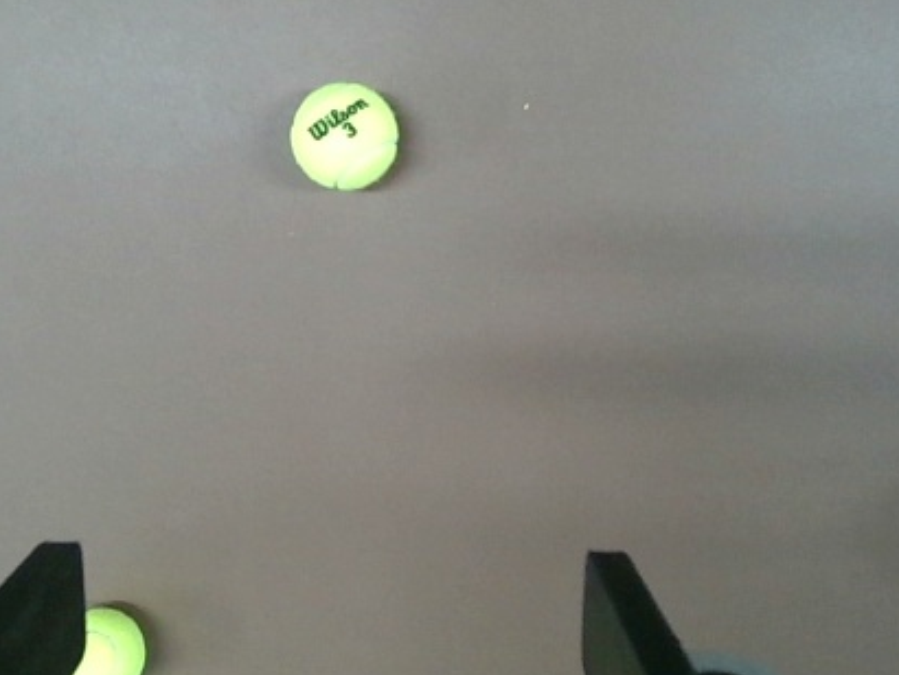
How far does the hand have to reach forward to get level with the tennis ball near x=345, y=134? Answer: ~37.0 cm.
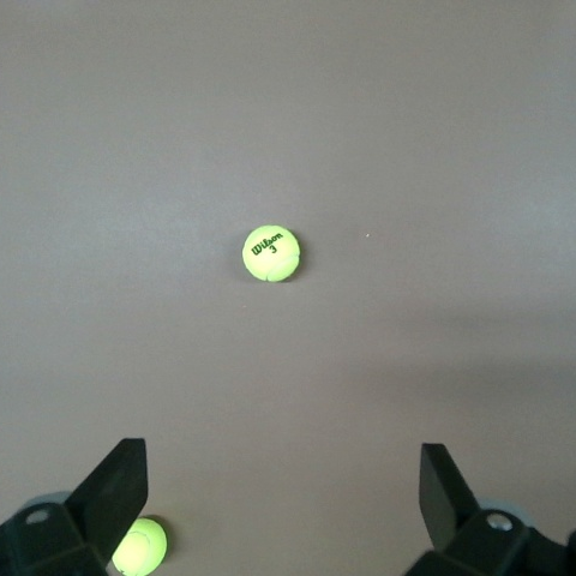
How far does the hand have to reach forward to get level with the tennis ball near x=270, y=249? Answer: ~38.6 cm.
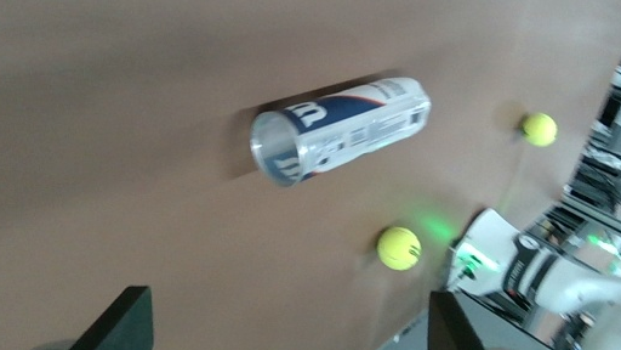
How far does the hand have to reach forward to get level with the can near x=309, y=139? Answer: ~27.0 cm.
